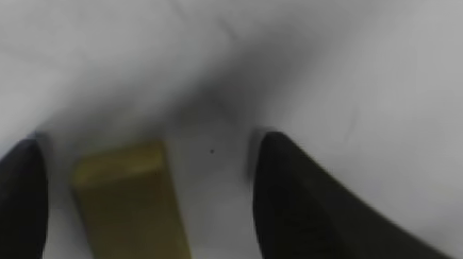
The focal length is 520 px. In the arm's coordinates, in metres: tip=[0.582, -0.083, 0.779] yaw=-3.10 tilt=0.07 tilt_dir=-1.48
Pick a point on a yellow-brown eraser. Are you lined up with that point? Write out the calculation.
Yellow-brown eraser: pixel (132, 217)
Going straight down, the gripper lands at: (153, 180)
Error right in the picture ≈ -0.004 m
Error up in the picture ≈ -0.005 m
Picture right, in the arm's axes = (cos(yaw), sin(yaw)) = (cos(-3.10), sin(-3.10)) = (-0.999, -0.042)
Picture up, in the arm's axes = (-sin(yaw), cos(yaw)) = (0.042, -0.999)
Move = error right × picture right + error up × picture up = -0.004 × (-0.999, -0.042) + (-0.005) × (0.042, -0.999) = (0.004, 0.005) m
Goal = tip + move = (0.582, -0.083) + (0.004, 0.005) = (0.586, -0.078) m
Length of the move = √(0.004² + 0.005²) = 0.006 m
Lined up (within 0.02 m)? 0.006 < 0.02, so yes
